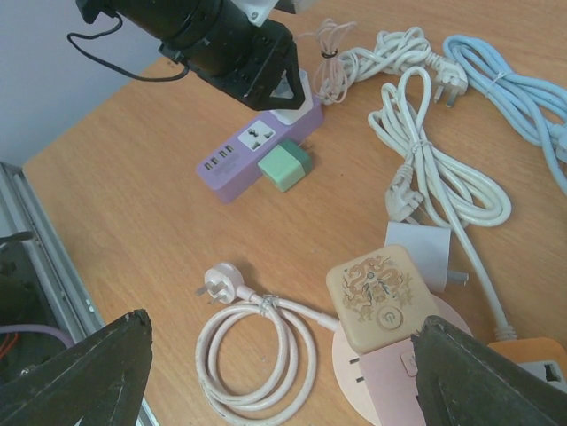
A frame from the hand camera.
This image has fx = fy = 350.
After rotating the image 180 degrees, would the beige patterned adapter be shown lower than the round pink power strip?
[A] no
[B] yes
[B] yes

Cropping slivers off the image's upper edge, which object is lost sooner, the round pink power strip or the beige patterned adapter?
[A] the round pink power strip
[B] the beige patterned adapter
[B] the beige patterned adapter

